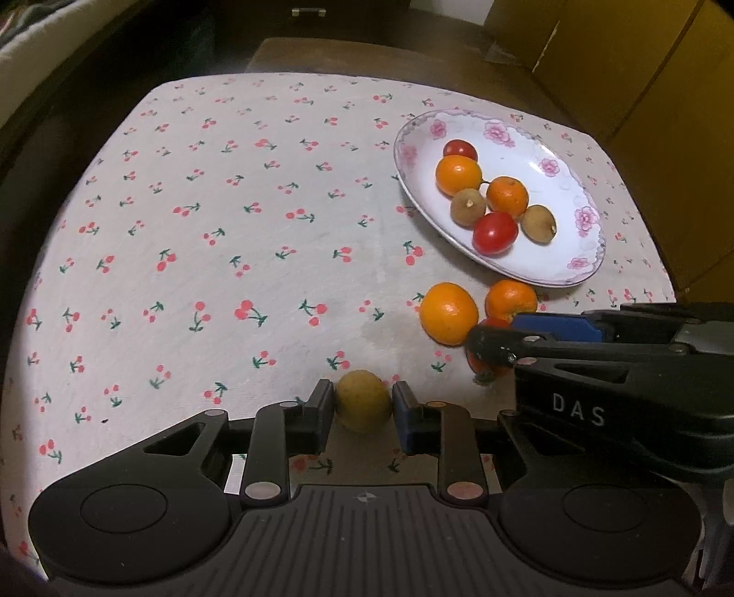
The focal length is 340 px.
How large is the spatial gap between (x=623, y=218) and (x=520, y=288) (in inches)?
9.76

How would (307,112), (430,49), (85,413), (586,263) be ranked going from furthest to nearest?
(430,49) → (307,112) → (586,263) → (85,413)

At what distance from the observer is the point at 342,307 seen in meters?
0.20

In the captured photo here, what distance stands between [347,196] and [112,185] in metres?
0.19

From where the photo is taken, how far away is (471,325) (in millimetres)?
185

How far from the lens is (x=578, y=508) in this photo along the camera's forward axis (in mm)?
47

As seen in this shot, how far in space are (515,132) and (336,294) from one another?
23.6 cm

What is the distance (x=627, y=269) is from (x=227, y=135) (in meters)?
0.39

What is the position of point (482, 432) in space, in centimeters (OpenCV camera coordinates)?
(3.4, 3.6, 9.3)

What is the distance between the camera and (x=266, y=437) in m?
0.08

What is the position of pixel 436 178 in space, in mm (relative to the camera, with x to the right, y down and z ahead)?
(52, -97, 238)

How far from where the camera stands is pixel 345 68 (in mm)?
352

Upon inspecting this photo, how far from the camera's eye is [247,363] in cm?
17.7

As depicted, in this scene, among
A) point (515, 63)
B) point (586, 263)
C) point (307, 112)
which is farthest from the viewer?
point (515, 63)

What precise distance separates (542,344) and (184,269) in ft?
0.65

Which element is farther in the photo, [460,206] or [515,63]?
[515,63]

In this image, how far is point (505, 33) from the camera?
0.90 meters

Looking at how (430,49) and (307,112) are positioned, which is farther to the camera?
(430,49)

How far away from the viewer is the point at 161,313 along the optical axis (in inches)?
6.93

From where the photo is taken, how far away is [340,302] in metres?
0.20

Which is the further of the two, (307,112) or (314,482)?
(307,112)

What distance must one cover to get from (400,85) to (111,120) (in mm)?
365

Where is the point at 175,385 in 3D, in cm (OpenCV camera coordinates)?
(-10.3, 4.1, 16.2)
